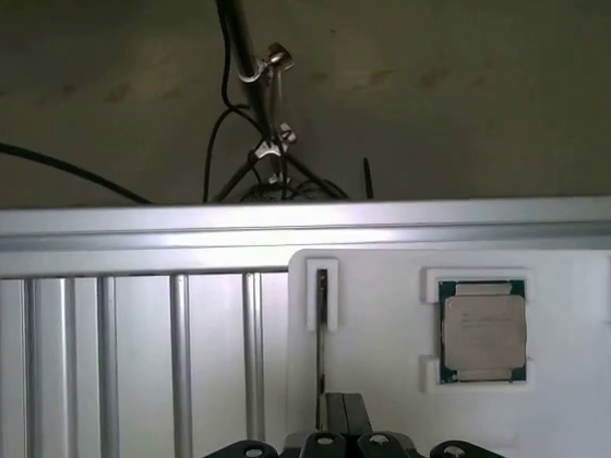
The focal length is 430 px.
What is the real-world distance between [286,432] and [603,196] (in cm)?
22.1

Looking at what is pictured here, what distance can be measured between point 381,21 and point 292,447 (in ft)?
4.021

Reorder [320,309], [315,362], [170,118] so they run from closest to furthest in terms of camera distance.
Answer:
[320,309] → [315,362] → [170,118]

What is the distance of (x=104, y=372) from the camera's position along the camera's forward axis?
0.754 ft

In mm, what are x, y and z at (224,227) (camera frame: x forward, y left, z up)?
(236, 44, 1)

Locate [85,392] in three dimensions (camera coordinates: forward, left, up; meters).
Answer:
(0.229, 0.119, -0.088)

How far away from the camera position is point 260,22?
3.753 ft

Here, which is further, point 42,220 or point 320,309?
point 42,220

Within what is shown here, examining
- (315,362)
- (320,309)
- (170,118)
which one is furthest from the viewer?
(170,118)

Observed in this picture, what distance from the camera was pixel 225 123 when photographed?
1106mm

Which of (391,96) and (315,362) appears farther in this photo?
(391,96)

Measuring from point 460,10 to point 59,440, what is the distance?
1291 mm

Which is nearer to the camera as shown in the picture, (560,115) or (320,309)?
(320,309)

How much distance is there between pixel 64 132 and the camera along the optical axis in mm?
1102

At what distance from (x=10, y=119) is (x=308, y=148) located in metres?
0.761

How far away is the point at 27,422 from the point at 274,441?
133 mm

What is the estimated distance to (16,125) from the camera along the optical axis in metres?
1.101

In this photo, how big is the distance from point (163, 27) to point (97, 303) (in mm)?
1097

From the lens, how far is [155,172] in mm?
1093

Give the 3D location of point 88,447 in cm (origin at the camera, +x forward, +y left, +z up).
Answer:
(22.7, 11.7, -11.8)

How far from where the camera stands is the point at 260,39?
1140 mm

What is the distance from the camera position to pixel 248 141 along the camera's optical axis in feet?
3.608

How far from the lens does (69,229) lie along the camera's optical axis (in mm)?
233
